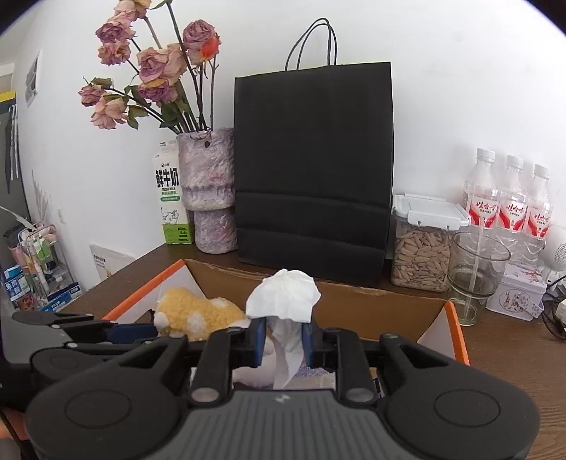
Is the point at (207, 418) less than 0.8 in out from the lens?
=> no
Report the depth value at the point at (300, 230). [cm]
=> approximately 41.5 cm
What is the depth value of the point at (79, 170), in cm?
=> approximately 85.2 cm
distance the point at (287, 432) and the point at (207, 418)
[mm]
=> approximately 17 mm
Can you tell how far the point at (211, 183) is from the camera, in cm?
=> approximately 44.2 cm
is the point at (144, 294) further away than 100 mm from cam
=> yes
